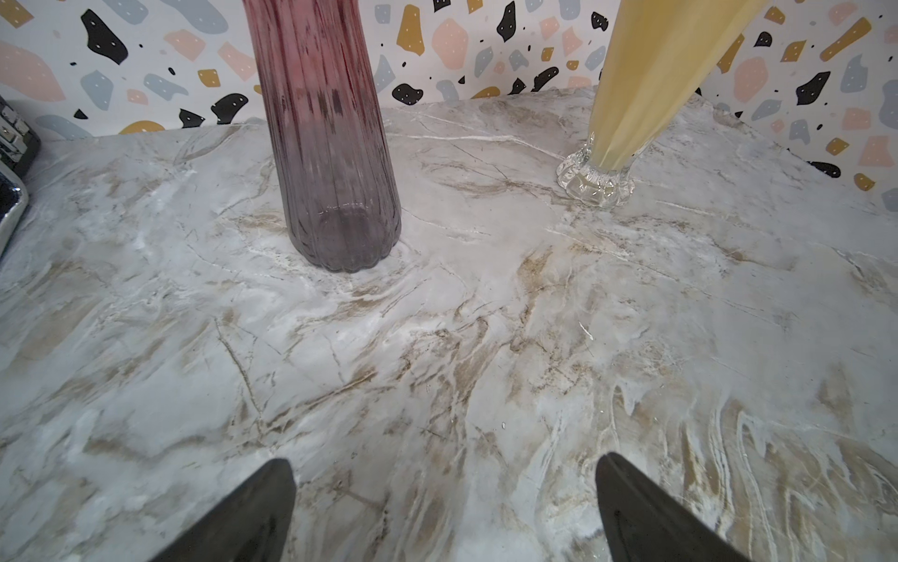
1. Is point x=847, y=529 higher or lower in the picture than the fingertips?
Point x=847, y=529 is lower in the picture.
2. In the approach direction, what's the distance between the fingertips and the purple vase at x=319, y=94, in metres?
0.162 m from the fingertips.
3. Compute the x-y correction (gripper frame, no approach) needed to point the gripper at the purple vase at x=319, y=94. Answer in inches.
Go 3.0 in to the left and 4.0 in up.
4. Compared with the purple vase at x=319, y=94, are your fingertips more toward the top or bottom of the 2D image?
The fingertips are nearer the bottom of the 2D image than the purple vase at x=319, y=94.
